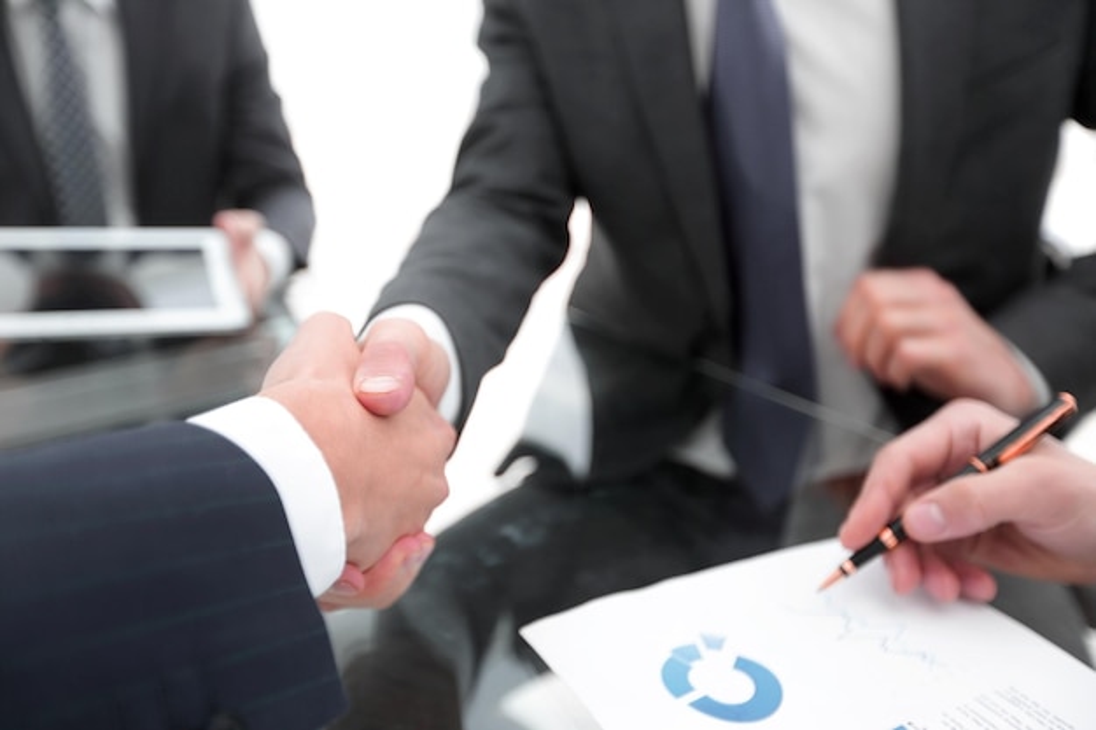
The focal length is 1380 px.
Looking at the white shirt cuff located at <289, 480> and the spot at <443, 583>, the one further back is the spot at <443, 583>.
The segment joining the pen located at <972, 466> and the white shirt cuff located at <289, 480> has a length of 0.269m.
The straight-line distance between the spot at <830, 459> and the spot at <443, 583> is 0.214m.
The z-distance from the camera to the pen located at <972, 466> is 0.552m.
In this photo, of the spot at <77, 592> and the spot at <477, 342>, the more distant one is the spot at <477, 342>.
